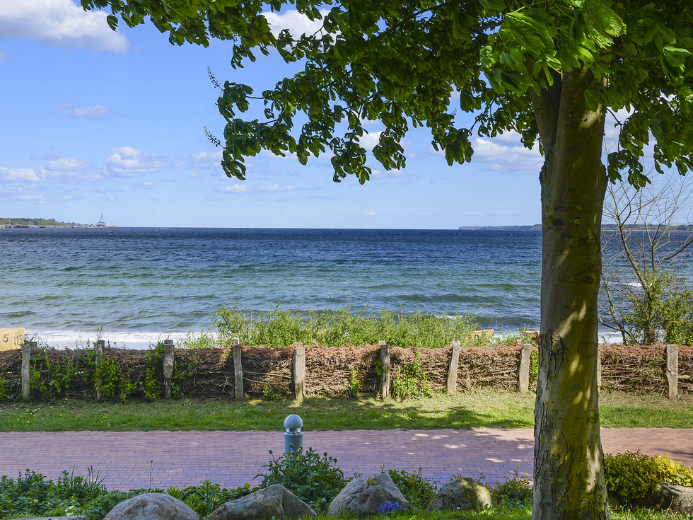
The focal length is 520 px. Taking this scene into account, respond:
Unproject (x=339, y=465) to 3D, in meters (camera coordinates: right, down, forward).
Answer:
(-0.12, 3.29, 8.33)

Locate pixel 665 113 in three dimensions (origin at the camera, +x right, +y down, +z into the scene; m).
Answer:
(1.84, -0.84, 2.95)

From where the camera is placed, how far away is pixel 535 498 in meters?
4.83

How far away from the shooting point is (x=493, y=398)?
1239 cm

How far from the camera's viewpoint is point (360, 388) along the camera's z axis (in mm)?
12364

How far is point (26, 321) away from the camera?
26.0m

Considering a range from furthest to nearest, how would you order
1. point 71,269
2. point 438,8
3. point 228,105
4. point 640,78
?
1. point 71,269
2. point 228,105
3. point 438,8
4. point 640,78

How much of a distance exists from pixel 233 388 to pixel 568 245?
9.53m

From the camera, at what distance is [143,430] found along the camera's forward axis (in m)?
10.1

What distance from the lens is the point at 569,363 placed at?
179 inches

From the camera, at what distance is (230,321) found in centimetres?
1566

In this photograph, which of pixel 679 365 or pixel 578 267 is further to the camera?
pixel 679 365

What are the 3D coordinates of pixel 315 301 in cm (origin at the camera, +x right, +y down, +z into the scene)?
(-198, 270, 3355)

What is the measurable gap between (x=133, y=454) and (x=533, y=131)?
8.23m

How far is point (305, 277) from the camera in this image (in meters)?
44.7

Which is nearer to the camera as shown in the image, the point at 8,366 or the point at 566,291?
the point at 566,291

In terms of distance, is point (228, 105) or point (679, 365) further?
point (679, 365)

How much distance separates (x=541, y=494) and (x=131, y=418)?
28.2 ft

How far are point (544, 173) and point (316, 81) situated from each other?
8.36 ft

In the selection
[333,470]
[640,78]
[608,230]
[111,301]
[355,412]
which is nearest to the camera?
[640,78]

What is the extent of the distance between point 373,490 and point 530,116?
5409 millimetres

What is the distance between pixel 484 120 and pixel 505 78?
5585 mm

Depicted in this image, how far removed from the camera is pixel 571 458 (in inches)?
180
